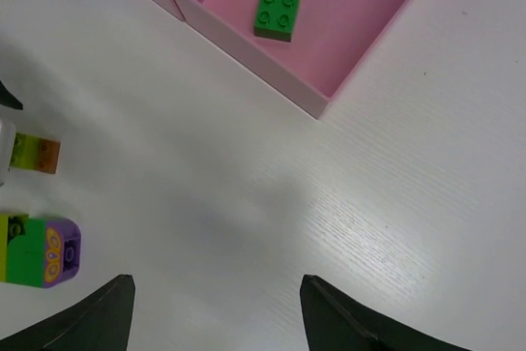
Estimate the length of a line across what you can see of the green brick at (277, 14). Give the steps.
Actual size ≈ 3.1 cm
Opposite edges: (257, 10), (295, 18)
Size in pixels = √((295 - 257)² + (18 - 10)²) = 39 px
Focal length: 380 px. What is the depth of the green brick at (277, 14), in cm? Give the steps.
Distance from the camera = focal length × actual size / size in pixels = 380 × 3.1 / 39 = 30.2 cm
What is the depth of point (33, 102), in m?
0.363
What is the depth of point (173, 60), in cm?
34.0
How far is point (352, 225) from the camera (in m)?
0.330
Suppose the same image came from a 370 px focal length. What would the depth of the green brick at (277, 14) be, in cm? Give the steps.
Distance from the camera = focal length × actual size / size in pixels = 370 × 3.1 / 39 = 29.4 cm
